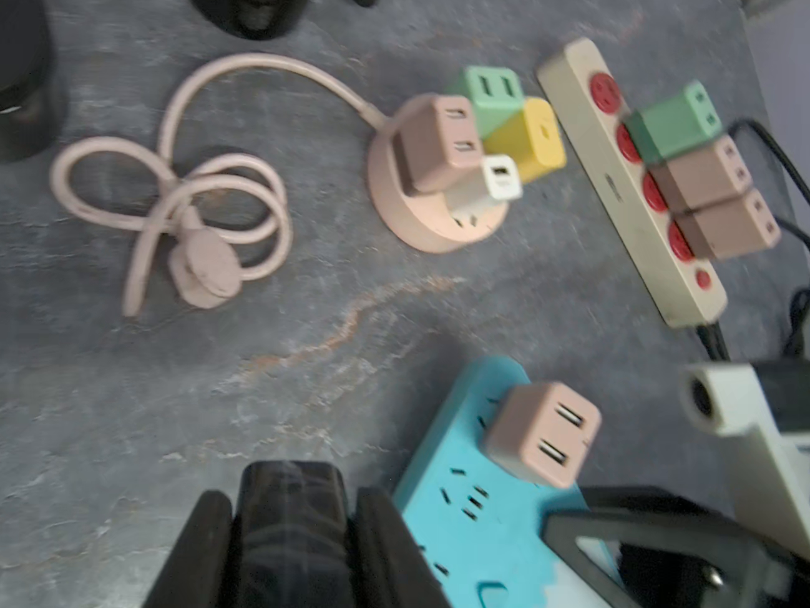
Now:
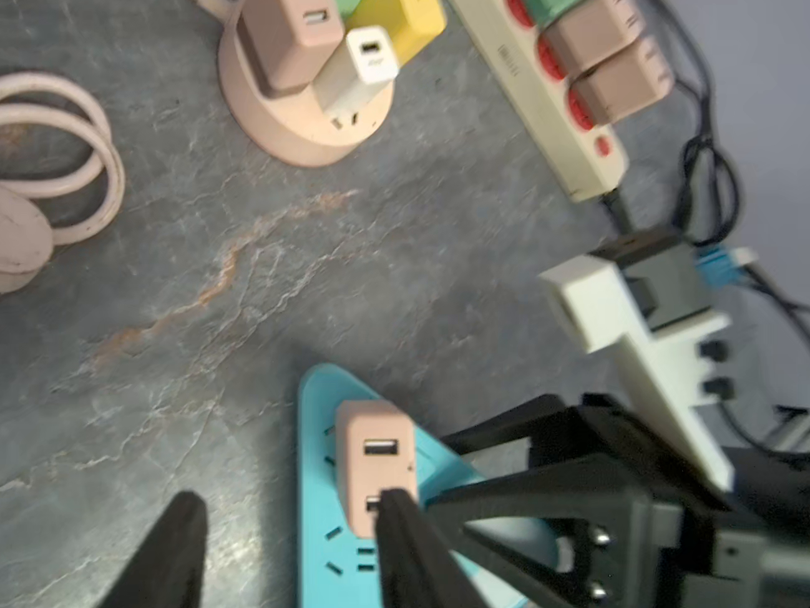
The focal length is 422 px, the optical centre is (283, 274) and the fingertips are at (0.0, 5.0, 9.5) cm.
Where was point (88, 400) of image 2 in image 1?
[235, 404]
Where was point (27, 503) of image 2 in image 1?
[180, 474]
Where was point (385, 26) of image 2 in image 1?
[514, 156]
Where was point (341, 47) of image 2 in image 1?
[478, 168]
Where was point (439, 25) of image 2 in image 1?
[560, 161]
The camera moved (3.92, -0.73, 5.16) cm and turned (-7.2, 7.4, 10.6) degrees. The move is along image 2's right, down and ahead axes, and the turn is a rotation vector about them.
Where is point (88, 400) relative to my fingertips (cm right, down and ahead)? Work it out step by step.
In image 1: (235, 404)
Lens distortion: small
Corrected for the turn = (235, 404) rotated by (7.2, -7.4, -10.6) degrees = (201, 361)
Shift in x = 201 - 88 = 113 px
Pixels from centre = 201 - 283 = -82 px
Depth = (focal length * move right - pixels from centre * move ahead) / shift = (422 * 3.92 - (-82) * 5.16) / 113 = (1654.24 - (-423.12)) / 113 = 2077.36 / 113 = 18.4 cm
Right of the camera: about -8.4 cm
Down from the camera: about 5.1 cm
Offset = (right, down, depth) - fingertips = (-8.4, 5.1, 18.4) - (0.0, 5.0, 9.5) = (-8.4, 0.1, 8.9) cm
Between the fingers? no
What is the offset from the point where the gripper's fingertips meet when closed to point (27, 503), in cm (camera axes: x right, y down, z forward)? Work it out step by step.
In image 1: (180, 474)
Lens distortion: small
Corrected for the turn = (180, 474) rotated by (7.2, -7.4, -10.6) degrees = (161, 438)
Shift in x = 161 - 27 = 134 px
Pixels from centre = 161 - 283 = -122 px
Depth = (focal length * move right - pixels from centre * move ahead) / shift = (422 * 3.92 - (-122) * 5.16) / 134 = (1654.24 - (-629.52)) / 134 = 2283.76 / 134 = 17.0 cm
Right of the camera: about -10.4 cm
Down from the camera: about 8.7 cm
Offset = (right, down, depth) - fingertips = (-10.4, 8.7, 17.0) - (0.0, 5.0, 9.5) = (-10.4, 3.7, 7.5) cm
Between the fingers? no
